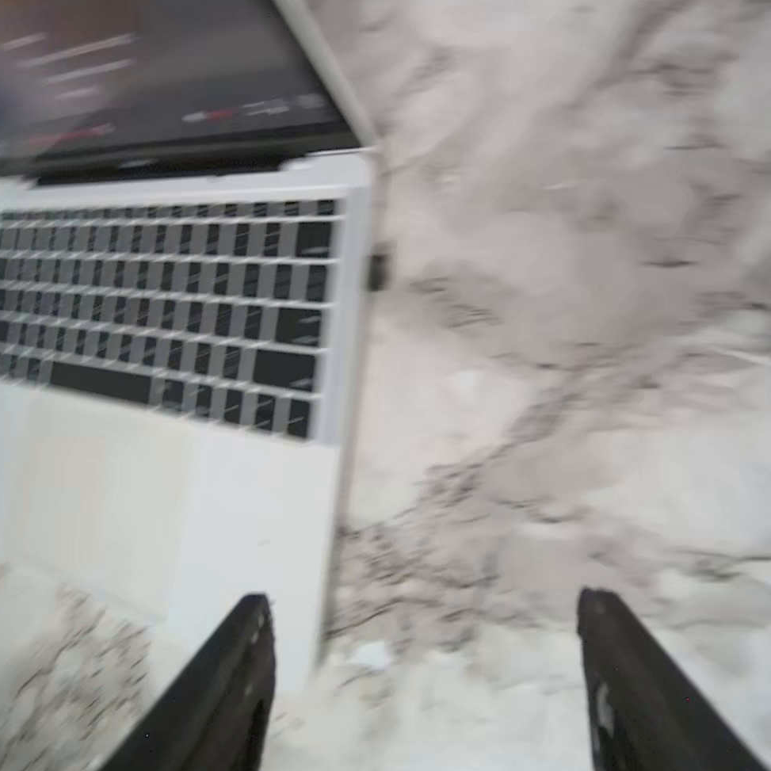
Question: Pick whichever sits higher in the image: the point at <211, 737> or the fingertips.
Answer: the fingertips

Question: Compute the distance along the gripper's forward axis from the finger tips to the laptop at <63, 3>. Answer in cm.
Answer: 17.0 centimetres

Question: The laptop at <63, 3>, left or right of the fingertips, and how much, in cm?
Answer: 13.6 centimetres left

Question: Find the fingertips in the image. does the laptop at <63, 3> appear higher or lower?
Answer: higher

